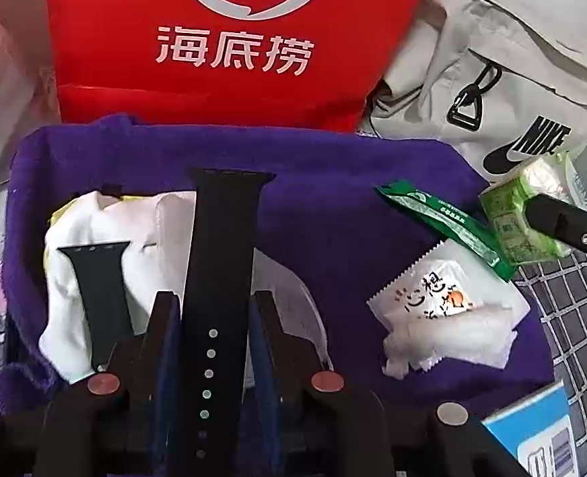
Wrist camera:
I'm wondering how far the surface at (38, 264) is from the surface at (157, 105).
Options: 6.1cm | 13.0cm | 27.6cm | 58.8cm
13.0cm
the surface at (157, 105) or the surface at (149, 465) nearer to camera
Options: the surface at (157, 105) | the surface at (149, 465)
the surface at (149, 465)
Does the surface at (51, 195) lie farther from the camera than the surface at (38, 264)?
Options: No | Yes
Yes
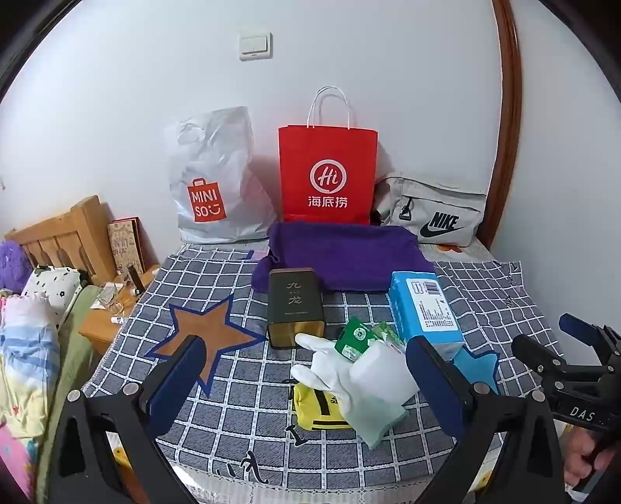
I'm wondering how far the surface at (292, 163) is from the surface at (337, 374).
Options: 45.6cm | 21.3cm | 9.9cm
45.6cm
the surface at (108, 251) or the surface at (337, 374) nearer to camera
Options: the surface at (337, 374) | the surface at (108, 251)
the surface at (337, 374)
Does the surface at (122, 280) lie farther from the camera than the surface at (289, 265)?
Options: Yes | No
Yes
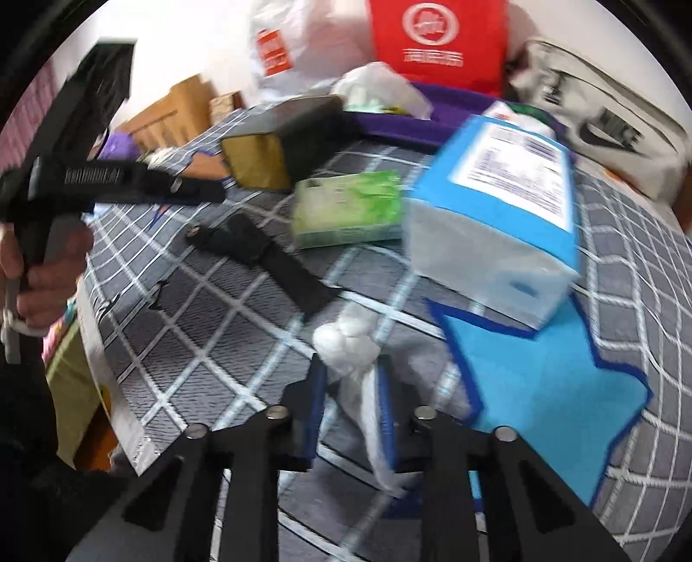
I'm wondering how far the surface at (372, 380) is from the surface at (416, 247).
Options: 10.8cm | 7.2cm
7.2cm
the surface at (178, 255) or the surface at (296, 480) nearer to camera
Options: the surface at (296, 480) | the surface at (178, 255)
the surface at (296, 480)
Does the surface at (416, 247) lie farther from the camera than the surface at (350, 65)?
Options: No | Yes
No
